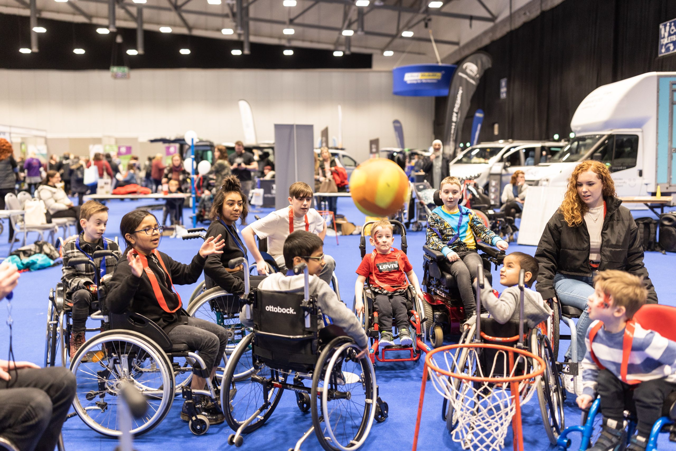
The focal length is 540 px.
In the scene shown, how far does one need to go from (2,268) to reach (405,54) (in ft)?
86.7

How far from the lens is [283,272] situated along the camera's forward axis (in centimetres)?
407

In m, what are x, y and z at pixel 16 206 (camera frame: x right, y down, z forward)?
(-4.76, -0.28, 7.97)

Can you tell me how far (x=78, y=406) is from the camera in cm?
278

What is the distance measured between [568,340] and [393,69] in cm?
2011

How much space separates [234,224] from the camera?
3828mm

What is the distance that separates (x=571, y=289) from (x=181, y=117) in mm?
25093

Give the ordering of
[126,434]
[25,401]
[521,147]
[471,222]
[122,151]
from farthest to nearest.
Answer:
[122,151] → [521,147] → [471,222] → [25,401] → [126,434]

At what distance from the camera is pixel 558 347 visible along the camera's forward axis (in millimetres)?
3326

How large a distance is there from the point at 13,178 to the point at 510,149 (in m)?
11.8

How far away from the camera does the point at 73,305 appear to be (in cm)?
319

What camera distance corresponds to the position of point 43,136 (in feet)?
77.8

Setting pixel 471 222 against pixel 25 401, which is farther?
pixel 471 222

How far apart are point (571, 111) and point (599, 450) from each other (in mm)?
15693

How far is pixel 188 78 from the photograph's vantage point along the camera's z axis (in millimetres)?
25891

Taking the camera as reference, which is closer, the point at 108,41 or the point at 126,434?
the point at 126,434

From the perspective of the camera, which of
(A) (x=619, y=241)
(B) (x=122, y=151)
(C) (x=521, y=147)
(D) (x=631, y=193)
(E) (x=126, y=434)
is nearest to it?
(E) (x=126, y=434)

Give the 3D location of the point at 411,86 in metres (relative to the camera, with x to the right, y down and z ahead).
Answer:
(2.63, -4.99, 19.36)

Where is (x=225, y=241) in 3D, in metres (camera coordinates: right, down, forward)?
(-0.77, 0.11, 3.67)

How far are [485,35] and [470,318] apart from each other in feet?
65.3

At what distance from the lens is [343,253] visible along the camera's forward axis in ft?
27.4

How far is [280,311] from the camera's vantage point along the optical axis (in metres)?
2.51
